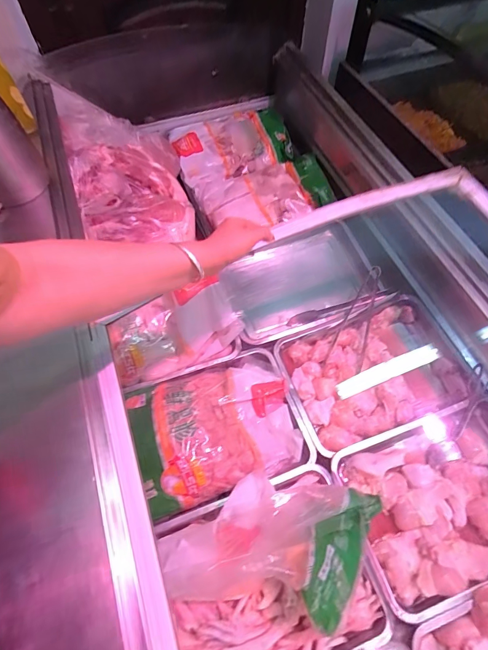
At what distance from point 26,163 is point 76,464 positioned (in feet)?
1.85

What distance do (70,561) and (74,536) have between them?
0.03 meters

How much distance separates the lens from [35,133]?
836mm

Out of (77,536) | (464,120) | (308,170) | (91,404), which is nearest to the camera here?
(77,536)

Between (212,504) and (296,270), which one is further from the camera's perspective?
(296,270)

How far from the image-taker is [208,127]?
123.6cm

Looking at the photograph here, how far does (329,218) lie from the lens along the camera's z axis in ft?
2.02

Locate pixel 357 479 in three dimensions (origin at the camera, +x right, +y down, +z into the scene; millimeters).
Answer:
(224, 306, 725)

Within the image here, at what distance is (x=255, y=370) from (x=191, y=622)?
17.72 inches

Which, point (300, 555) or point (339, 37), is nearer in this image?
point (300, 555)

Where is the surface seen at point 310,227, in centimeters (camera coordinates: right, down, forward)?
(11.0, -16.1, 60.5)

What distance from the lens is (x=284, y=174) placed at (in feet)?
3.67

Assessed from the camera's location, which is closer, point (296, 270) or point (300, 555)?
point (300, 555)

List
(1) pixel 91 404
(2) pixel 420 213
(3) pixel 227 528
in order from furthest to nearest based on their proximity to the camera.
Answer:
(2) pixel 420 213, (3) pixel 227 528, (1) pixel 91 404

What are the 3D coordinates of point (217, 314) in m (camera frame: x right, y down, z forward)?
(-0.061, -0.023, 0.835)

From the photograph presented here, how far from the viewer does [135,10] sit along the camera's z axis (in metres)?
1.13

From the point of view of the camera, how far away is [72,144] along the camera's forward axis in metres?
1.06

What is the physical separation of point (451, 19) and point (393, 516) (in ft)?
4.90

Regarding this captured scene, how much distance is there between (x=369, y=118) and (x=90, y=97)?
0.96 meters

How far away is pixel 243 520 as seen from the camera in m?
0.63

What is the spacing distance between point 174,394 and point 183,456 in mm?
126

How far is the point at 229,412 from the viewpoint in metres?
0.76

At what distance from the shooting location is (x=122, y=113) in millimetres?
1176
